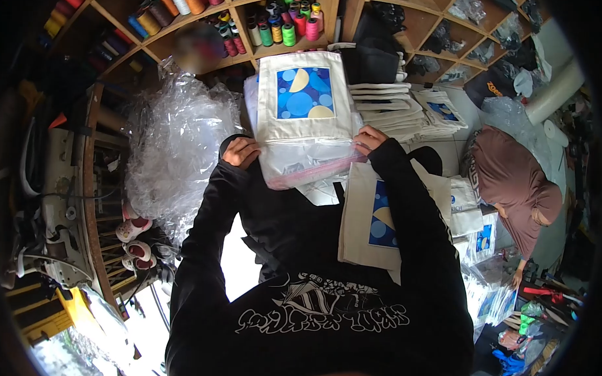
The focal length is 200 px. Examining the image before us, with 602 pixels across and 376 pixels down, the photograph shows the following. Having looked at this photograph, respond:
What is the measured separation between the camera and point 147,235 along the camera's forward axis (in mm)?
804

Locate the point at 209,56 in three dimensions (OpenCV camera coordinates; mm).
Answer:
(-381, -560, 651)

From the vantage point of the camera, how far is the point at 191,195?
24.30 inches

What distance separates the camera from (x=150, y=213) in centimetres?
70.1

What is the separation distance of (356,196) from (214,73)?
107.6 cm

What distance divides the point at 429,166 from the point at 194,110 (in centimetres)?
78.7

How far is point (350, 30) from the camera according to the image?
2.014 feet

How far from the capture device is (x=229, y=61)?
2.263ft

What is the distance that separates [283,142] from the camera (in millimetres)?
519

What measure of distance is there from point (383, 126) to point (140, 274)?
147.1cm

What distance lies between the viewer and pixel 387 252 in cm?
41.3

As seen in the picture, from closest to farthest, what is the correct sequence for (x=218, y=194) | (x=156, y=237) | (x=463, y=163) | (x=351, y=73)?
1. (x=218, y=194)
2. (x=351, y=73)
3. (x=156, y=237)
4. (x=463, y=163)

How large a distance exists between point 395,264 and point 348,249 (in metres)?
0.14

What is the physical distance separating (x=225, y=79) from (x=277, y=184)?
83.5cm

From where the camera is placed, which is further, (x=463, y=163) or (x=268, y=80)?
(x=463, y=163)

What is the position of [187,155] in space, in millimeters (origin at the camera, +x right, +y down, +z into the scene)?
(-442, -129, 689)

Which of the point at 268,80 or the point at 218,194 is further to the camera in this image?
the point at 268,80

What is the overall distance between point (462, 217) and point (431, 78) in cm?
92.4

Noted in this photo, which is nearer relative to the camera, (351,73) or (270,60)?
(270,60)

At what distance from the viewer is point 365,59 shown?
0.62 metres

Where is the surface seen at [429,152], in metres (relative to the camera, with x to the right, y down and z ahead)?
(0.375, -0.103, 0.492)

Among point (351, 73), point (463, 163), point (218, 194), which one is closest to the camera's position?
point (218, 194)

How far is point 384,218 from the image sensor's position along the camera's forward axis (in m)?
0.43
